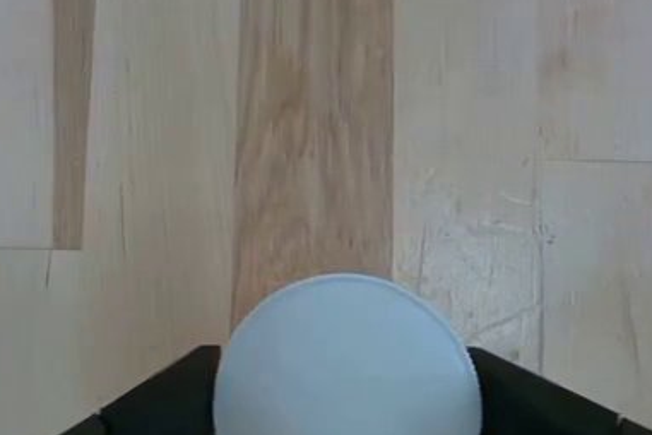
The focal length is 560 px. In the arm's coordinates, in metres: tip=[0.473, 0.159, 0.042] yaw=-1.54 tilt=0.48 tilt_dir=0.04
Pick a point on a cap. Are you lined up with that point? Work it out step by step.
Cap: at (348, 410)
Spot straight below the gripper: (339, 368)
Gap right in the picture ≈ 0.000 m
Gap up in the picture ≈ -0.006 m
Picture right, in the arm's axes = (cos(yaw), sin(yaw)) = (cos(-1.54), sin(-1.54)) = (0.031, -1.000)
Picture up, in the arm's axes = (-sin(yaw), cos(yaw)) = (1.000, 0.031)
Move = gap right * picture right + gap up * picture up = 0.000 * (0.031, -1.000) + (-0.006) * (1.000, 0.031) = (-0.006, 0.000) m
Target = tip + move = (0.473, 0.159) + (-0.006, 0.000) = (0.467, 0.159) m
Distance to move = sqrt((-0.006)^2 + 0.000^2) = 0.006 m
Lined up (within 0.02 m)? 0.006 < 0.02, so yes
